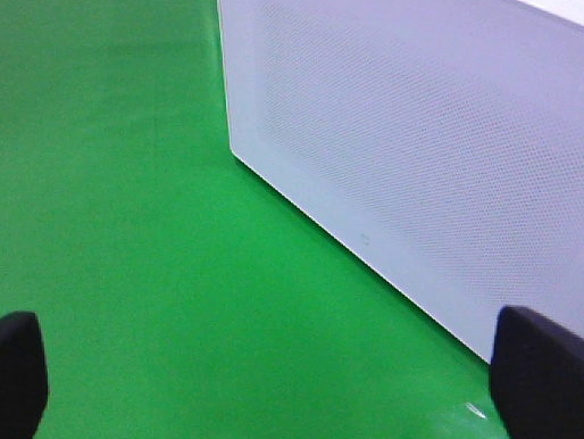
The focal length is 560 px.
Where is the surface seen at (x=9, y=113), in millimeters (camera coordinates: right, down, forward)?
(-306, -115, 599)

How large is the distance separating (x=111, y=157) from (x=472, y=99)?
0.378m

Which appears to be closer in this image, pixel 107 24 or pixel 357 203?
pixel 357 203

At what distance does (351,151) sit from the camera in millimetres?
396

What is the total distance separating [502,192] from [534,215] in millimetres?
20

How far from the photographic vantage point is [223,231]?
1.615ft

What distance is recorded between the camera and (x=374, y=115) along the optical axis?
1.170 feet

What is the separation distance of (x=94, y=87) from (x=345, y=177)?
362mm

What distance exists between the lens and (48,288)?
0.451m

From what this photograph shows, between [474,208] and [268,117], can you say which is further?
[268,117]

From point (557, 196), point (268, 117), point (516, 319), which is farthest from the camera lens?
point (268, 117)

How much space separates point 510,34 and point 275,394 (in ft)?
0.888

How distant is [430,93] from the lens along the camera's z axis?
1.024ft

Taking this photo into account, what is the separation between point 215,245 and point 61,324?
0.446 feet

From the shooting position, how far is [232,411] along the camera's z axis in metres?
0.387

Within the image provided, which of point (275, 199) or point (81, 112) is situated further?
point (81, 112)

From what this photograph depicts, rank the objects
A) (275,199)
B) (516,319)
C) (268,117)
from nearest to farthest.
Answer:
(516,319)
(268,117)
(275,199)

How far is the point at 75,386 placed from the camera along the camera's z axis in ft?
1.304

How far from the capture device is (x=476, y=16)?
0.872ft

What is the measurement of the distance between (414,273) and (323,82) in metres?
0.153

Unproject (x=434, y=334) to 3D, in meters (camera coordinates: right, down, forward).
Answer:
(0.107, 0.086, 0.429)

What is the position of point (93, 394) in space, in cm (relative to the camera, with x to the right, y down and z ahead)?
(-13.9, 12.2, 39.3)

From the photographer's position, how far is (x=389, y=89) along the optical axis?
335mm
